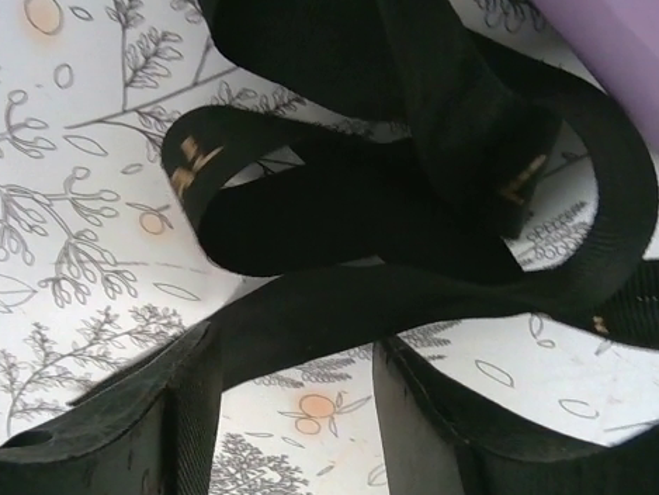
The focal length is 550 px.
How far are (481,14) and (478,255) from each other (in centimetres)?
4.7

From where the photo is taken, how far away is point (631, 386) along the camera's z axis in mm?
144

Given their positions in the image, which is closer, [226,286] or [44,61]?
[44,61]

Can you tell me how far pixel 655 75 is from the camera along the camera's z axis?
0.272 feet

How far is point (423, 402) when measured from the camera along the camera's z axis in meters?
0.090

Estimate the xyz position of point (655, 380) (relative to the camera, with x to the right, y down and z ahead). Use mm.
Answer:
(81, 33, 141)

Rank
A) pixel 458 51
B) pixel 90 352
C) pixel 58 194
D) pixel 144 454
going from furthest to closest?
pixel 90 352 → pixel 58 194 → pixel 458 51 → pixel 144 454

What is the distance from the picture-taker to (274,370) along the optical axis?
0.159 meters

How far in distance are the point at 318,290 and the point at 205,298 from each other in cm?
4.0

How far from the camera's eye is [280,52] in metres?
0.113

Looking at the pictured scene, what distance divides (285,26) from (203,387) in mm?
77

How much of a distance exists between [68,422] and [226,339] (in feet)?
0.250

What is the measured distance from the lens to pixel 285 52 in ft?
0.368

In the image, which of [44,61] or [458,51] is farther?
[44,61]

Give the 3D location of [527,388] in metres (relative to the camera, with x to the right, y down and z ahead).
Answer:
(0.054, 0.038, 0.151)

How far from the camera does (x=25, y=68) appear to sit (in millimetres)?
128

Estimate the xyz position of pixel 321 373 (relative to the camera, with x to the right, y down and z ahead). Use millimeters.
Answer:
(-3, 38, 164)

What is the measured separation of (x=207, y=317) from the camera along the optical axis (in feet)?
0.529

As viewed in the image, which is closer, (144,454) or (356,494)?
(144,454)

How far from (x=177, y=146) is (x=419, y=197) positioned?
2.21 inches

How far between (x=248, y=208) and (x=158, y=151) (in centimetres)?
2.7

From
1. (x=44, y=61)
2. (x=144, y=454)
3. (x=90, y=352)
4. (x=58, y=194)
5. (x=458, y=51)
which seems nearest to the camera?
(x=144, y=454)

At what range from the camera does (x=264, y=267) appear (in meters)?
0.136
